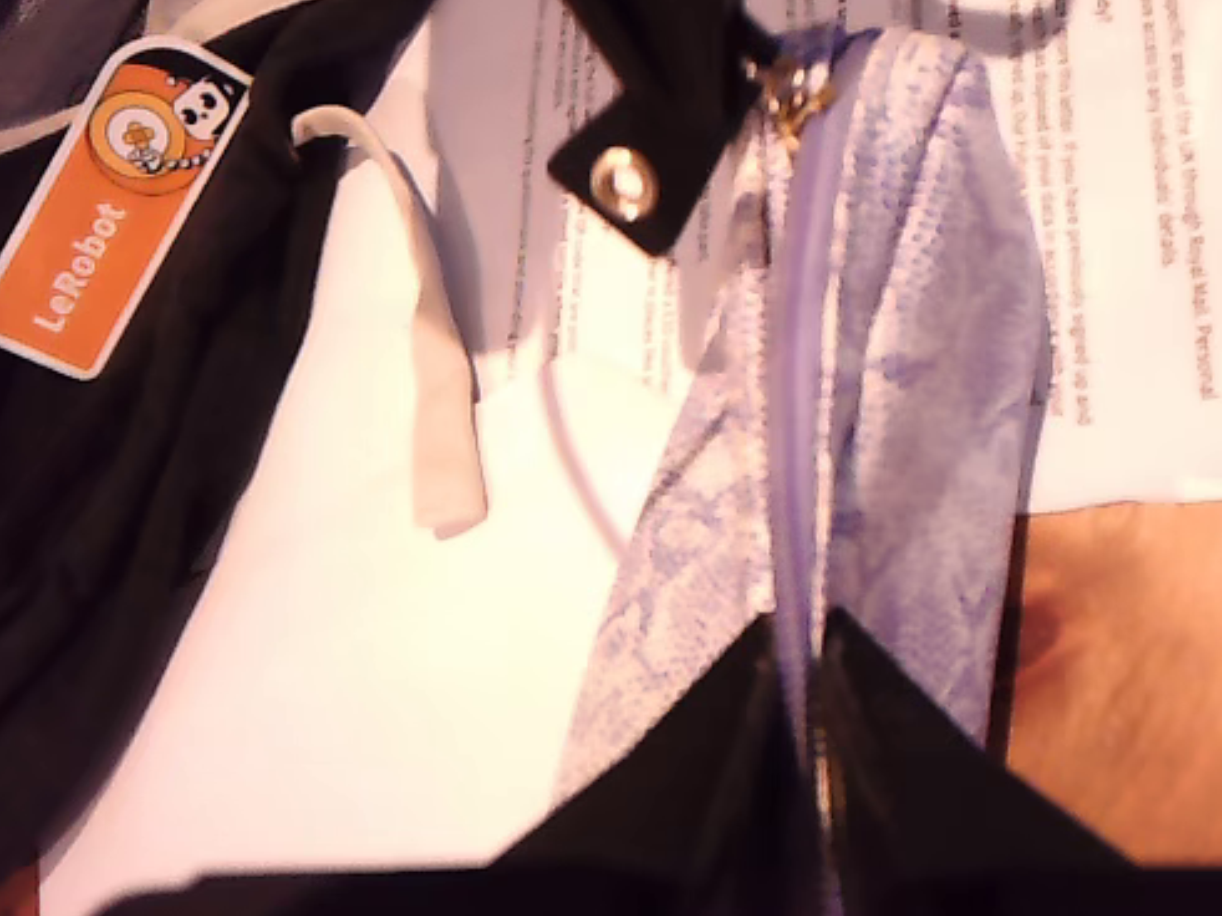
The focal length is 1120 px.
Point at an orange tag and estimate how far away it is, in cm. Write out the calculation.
Location: (153, 128)
Endpoints: (25, 357), (197, 48)
Size in pixels = √((197 − 25)² + (357 − 48)²) = 354 px
Actual size ≈ 10.0 cm
Distance = focal length × actual size / size in pixels = 1120 × 10.0 / 354 = 31.6 cm
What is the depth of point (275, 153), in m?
0.293
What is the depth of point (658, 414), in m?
0.244
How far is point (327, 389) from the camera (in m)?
0.289
